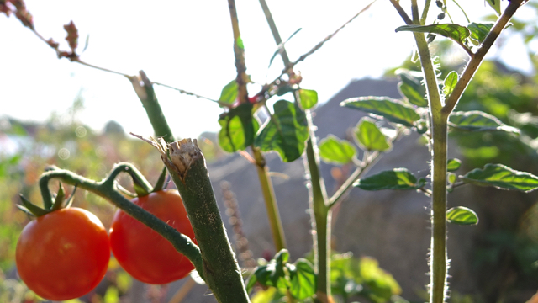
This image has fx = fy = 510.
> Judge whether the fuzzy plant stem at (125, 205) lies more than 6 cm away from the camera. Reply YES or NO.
YES.
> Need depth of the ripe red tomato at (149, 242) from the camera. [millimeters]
165 mm.
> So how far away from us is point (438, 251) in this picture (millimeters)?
141 mm.
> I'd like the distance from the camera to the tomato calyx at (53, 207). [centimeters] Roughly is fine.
17 cm.
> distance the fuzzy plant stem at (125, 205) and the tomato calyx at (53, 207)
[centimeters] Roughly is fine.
5 cm.
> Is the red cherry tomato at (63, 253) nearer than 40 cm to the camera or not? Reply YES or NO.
YES.
